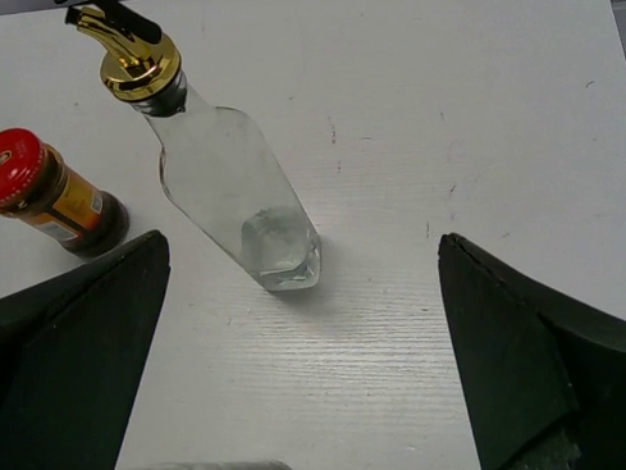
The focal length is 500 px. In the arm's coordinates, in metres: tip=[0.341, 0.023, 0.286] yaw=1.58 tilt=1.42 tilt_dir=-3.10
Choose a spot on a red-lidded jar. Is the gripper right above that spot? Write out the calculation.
Red-lidded jar: pixel (14, 173)
Where the gripper would land: (389, 387)
Gap right in the image ≈ -0.260 m
Gap up in the image ≈ 0.134 m
Image right, in the arm's axes = (cos(yaw), sin(yaw)) = (cos(1.58), sin(1.58)) = (-0.009, 1.000)
Image up, in the arm's axes = (-sin(yaw), cos(yaw)) = (-1.000, -0.009)
Move = gap right × image right + gap up × image up = -0.260 × (-0.009, 1.000) + 0.134 × (-1.000, -0.009) = (-0.132, -0.261) m
Goal = tip + move = (0.341, 0.023) + (-0.132, -0.261) = (0.209, -0.238) m
Length of the move = √((-0.132)² + (-0.261)²) = 0.292 m
Lined up (within 0.02 m)? 0.292 ≥ 0.02, so no
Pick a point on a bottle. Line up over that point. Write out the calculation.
Bottle: pixel (223, 177)
Where the gripper would land: (389, 387)
Gap right in the image ≈ -0.069 m
Gap up in the image ≈ 0.083 m
Image right, in the arm's axes = (cos(yaw), sin(yaw)) = (cos(1.58), sin(1.58)) = (-0.009, 1.000)
Image up, in the arm's axes = (-sin(yaw), cos(yaw)) = (-1.000, -0.009)
Move = gap right × image right + gap up × image up = -0.069 × (-0.009, 1.000) + 0.083 × (-1.000, -0.009) = (-0.082, -0.070) m
Goal = tip + move = (0.341, 0.023) + (-0.082, -0.070) = (0.259, -0.047) m
Length of the move = √((-0.082)² + (-0.070)²) = 0.108 m
Lined up to begin with (within 0.02 m)? 0.108 ≥ 0.02, so no
